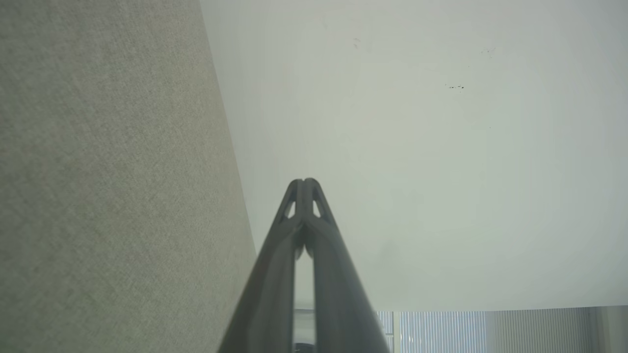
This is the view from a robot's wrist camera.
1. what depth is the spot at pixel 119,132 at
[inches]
6.2 inches
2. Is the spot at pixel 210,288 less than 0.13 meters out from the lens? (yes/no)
no
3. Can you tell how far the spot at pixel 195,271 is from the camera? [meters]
0.255 meters
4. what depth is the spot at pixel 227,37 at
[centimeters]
51.2 centimeters
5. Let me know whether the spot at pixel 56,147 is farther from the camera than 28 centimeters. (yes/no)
no
